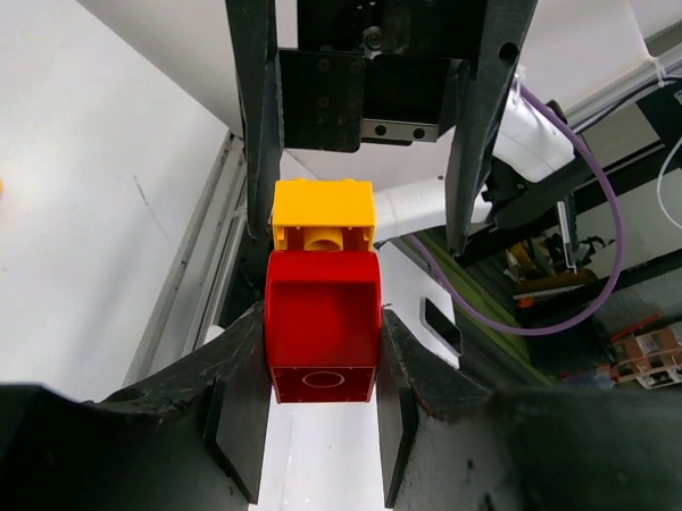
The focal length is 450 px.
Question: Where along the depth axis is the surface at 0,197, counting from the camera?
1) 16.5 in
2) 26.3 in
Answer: 1

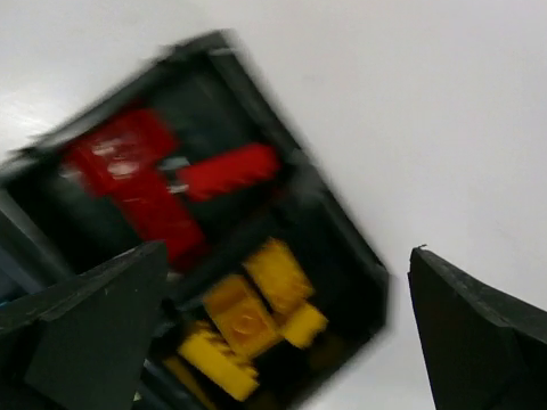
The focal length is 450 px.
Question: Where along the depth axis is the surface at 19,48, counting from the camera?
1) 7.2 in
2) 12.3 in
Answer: 2

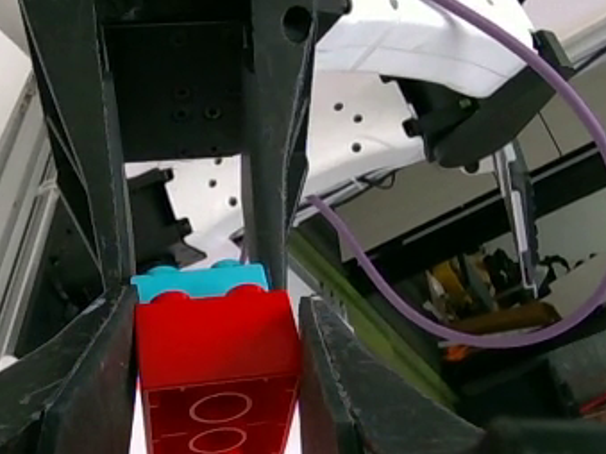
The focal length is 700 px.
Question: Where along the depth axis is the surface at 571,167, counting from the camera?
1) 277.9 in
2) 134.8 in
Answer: 2

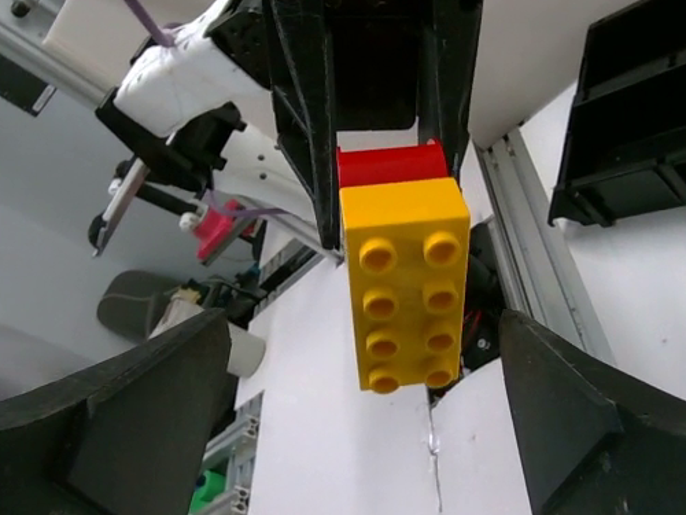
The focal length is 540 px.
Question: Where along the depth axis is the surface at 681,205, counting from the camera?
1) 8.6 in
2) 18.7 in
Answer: 2

